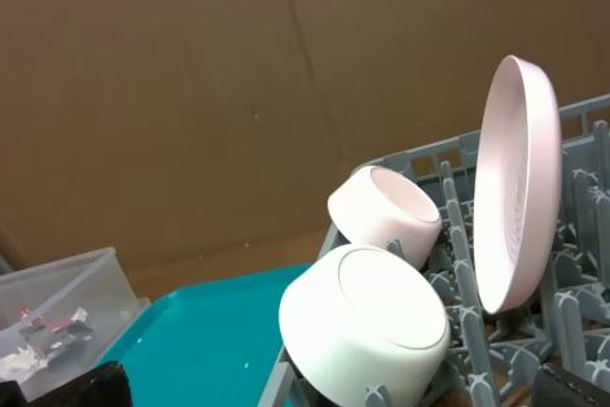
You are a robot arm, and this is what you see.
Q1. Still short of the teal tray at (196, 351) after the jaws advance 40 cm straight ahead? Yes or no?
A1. No.

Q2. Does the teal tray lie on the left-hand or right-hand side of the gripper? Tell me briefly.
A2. Left, as far as I can tell.

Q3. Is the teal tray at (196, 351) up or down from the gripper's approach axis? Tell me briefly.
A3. It's down.

